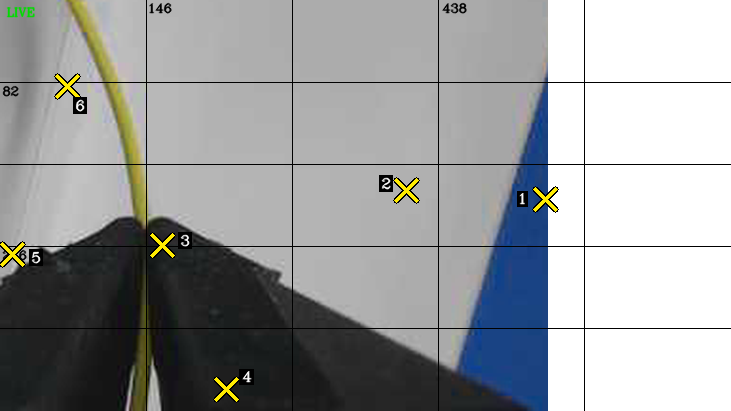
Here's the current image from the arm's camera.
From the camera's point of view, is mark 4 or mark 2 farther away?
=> mark 2
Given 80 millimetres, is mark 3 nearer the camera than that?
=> no
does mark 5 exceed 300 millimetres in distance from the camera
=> no
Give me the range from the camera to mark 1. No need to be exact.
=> 235 millimetres
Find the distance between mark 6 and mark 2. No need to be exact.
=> 67 millimetres
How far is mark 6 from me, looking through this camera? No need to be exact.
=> 199 millimetres
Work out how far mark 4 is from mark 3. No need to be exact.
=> 59 millimetres
